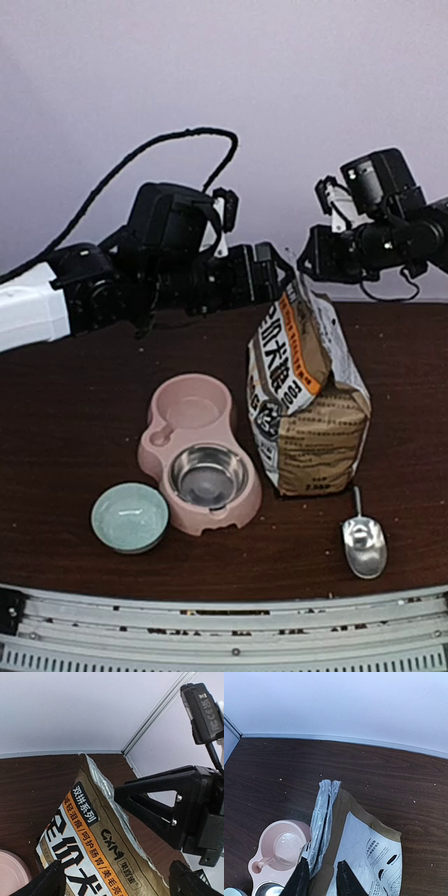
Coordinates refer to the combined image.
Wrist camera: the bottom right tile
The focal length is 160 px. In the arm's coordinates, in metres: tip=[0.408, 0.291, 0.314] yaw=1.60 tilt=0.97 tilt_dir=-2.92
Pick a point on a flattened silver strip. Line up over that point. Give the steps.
Flattened silver strip: pixel (322, 812)
Going straight down, the gripper lands at: (322, 867)
Offset right in the picture ≈ 0.000 m
Offset up in the picture ≈ 0.040 m
Picture right, in the arm's axes = (cos(yaw), sin(yaw)) = (cos(1.60), sin(1.60)) = (-0.029, 1.000)
Picture up, in the arm's axes = (-sin(yaw), cos(yaw)) = (-1.000, -0.029)
Move = offset right · picture right + offset up · picture up = 0.000 · (-0.029, 1.000) + 0.040 · (-1.000, -0.029) = (-0.040, -0.001) m
Target = tip + move = (0.408, 0.291) + (-0.040, -0.001) = (0.368, 0.290) m
Distance to move = √((-0.040)² + (-0.001)²) = 0.040 m
Lined up to begin with (within 0.02 m)? 0.040 ≥ 0.02, so no
